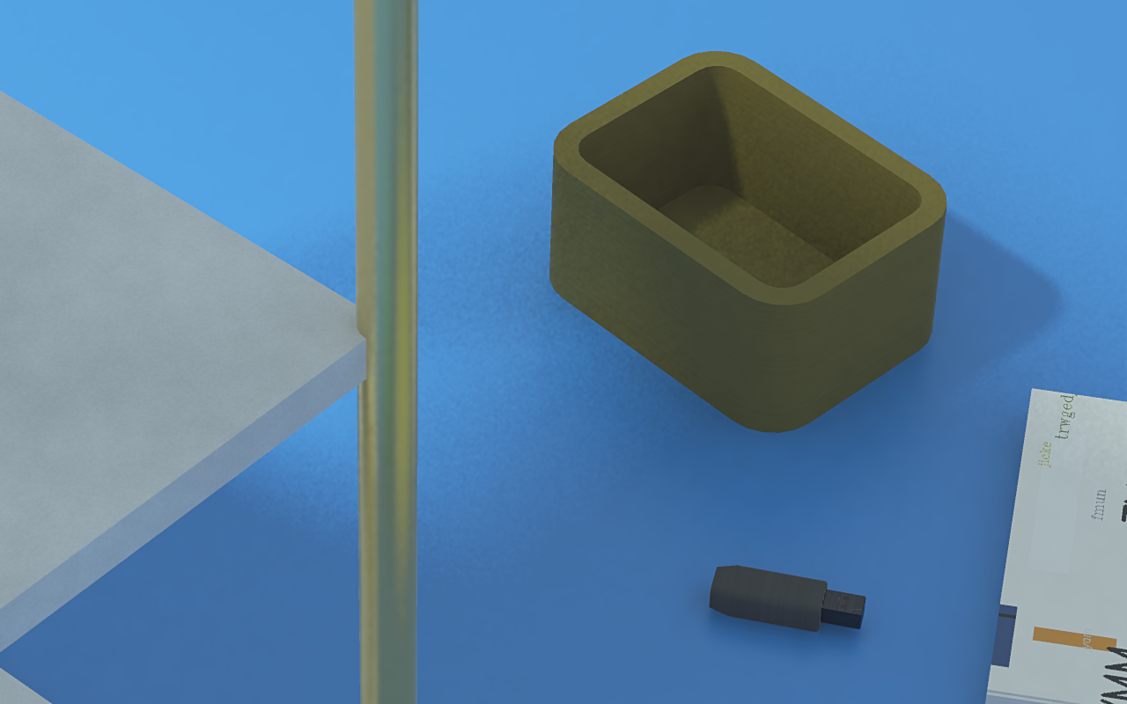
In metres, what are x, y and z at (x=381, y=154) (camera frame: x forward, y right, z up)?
(0.911, -0.041, 0.044)

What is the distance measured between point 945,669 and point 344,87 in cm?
32.7

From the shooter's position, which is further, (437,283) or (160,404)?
(437,283)

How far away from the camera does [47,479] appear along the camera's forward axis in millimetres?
914

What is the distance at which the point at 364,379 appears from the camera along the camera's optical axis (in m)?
0.959

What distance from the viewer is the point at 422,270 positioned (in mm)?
1328

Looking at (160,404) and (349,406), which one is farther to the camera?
(349,406)

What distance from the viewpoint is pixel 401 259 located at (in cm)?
93.3

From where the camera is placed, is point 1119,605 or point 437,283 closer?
point 1119,605

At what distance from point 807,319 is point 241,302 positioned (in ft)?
1.063

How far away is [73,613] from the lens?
47.64 inches

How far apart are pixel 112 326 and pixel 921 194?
0.396 metres

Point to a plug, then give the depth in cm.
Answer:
[783,599], 120.7 cm

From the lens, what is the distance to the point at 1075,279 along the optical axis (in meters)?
1.334

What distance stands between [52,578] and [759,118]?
484 millimetres

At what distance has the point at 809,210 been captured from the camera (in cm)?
133.0

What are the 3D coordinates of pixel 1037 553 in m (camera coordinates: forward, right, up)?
(1.222, 0.142, -0.060)

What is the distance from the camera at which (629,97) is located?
1313mm
